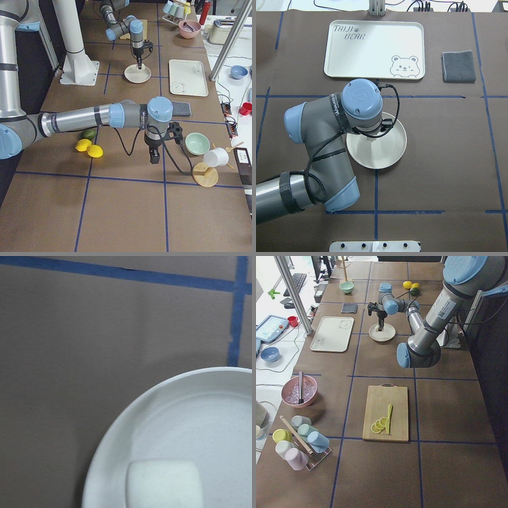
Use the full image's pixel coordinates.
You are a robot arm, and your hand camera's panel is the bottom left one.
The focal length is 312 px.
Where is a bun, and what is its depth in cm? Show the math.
Position in the image: (165, 490)
Opposite edges: (125, 491), (202, 491)
Size in pixels = 202 - 125 = 77 px
Physical size: about 3.5 cm
Distance = focal length * physical size / size in pixels = 312 * 3.5 / 77 = 14.2 cm
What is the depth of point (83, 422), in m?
0.24
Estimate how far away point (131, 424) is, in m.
0.23
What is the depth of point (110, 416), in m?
0.24
